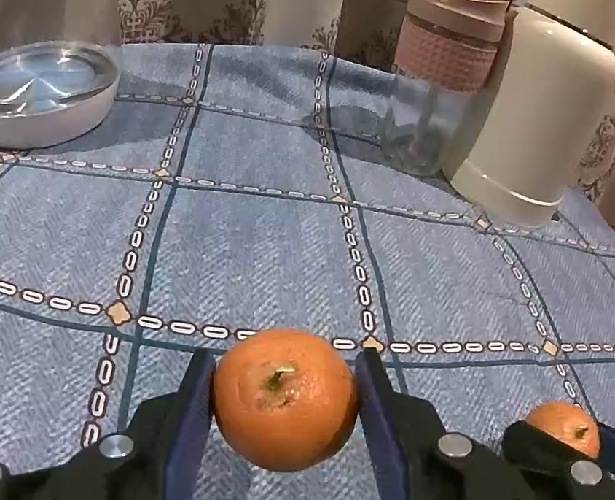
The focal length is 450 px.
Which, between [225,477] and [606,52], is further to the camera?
[606,52]

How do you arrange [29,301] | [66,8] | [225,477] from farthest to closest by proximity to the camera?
[66,8] > [29,301] > [225,477]

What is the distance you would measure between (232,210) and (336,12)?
10.95 inches

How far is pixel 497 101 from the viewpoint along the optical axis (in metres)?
0.35

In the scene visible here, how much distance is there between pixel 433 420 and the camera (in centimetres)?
8.8

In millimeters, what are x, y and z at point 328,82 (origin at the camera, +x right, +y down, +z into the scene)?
(24, -176, 450)

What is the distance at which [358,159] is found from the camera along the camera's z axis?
15.39 inches

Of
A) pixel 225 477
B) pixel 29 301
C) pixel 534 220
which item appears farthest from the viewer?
pixel 534 220

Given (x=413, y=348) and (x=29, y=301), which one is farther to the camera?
(x=413, y=348)

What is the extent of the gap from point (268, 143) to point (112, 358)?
0.781 feet

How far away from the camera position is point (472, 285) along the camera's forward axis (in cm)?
28.1

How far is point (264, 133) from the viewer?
1.252 ft

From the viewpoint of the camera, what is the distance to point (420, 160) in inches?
16.49

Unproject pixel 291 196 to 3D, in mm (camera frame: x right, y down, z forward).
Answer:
(-11, -37, 314)

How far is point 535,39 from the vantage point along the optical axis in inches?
11.93

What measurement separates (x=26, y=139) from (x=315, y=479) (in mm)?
307

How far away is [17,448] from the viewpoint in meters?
0.14

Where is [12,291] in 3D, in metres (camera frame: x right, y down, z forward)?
(-0.147, 0.021, 0.188)

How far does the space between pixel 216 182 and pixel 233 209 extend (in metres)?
0.04

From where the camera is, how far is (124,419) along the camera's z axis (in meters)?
0.16

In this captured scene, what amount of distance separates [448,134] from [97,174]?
1.017 ft

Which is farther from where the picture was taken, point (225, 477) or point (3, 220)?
point (3, 220)

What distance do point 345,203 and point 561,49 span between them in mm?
221
